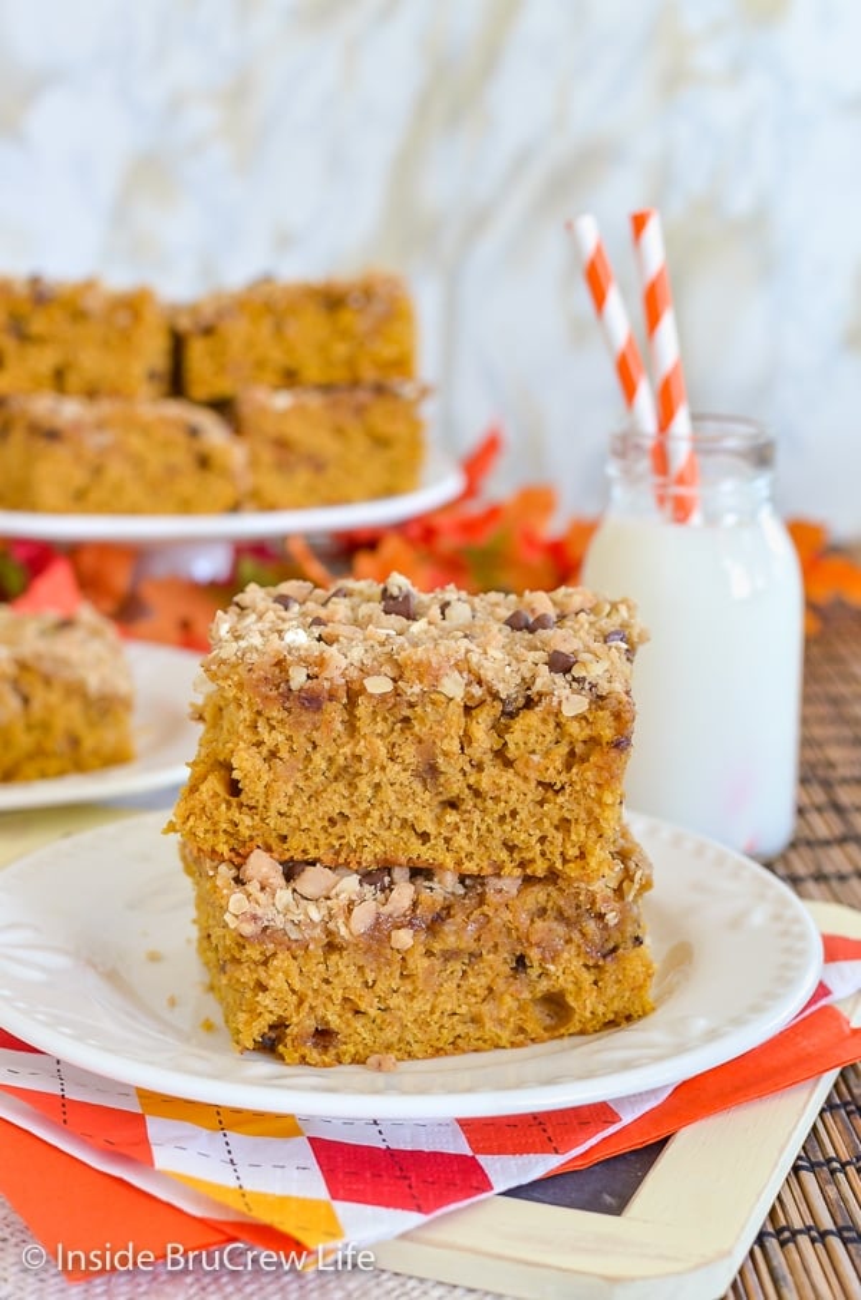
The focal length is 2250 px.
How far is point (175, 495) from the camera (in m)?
0.876
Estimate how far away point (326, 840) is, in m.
0.512
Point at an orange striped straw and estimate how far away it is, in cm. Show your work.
Position in the image: (666, 372)
Edges: (646, 208), (686, 521)
Apparent size = sqrt((686 - 646)^2 + (521 - 208)^2) = 316 px
Physical size: about 8.7 cm
Distance = focal length * physical size / apparent size = 2250 * 8.7 / 316 = 61.9 cm
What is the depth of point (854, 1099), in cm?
52.2
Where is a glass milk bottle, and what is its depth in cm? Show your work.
Position in the image: (708, 636)
Edges: (695, 416), (734, 847)
Apparent size = sqrt((734 - 695)^2 + (847 - 416)^2) = 433 px
Physical size: about 12.2 cm
Distance = focal length * physical size / apparent size = 2250 * 12.2 / 433 = 63.4 cm
